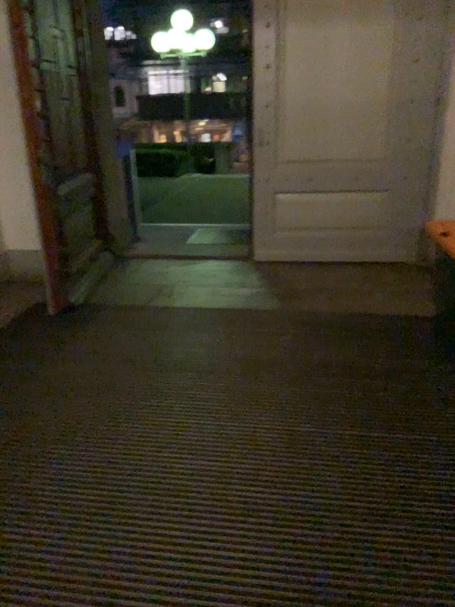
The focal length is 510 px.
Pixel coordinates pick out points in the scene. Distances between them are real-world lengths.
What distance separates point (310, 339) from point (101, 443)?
1504 millimetres

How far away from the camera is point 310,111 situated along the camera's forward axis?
14.3ft

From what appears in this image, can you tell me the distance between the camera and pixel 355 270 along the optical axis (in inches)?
177

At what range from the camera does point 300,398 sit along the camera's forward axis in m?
2.59

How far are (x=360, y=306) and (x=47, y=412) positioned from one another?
2.27 meters

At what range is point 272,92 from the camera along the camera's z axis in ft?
14.2

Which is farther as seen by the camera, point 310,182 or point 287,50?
point 310,182

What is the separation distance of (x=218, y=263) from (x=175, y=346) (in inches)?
66.0

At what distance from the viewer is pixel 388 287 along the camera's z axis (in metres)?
4.07

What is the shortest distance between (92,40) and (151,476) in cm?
434

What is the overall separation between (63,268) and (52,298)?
0.47 metres

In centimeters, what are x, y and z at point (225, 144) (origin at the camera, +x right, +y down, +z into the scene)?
(-1, -141, 472)

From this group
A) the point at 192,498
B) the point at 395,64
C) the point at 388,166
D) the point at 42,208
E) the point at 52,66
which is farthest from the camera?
the point at 388,166

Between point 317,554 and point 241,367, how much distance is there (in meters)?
1.31

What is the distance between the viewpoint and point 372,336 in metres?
3.23

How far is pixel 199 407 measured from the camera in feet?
8.28

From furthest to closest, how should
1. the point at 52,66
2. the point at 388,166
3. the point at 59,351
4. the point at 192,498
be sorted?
the point at 388,166
the point at 52,66
the point at 59,351
the point at 192,498

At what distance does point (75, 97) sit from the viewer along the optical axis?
4.42 m

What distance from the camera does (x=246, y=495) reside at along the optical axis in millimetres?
1951

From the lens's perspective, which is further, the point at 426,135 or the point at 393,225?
the point at 393,225

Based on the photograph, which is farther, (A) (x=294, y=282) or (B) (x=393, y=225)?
(B) (x=393, y=225)

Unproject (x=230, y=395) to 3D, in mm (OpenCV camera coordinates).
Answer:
(17, 512, 2627)

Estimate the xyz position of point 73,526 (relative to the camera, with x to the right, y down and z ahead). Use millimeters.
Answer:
(-547, 820, 1818)
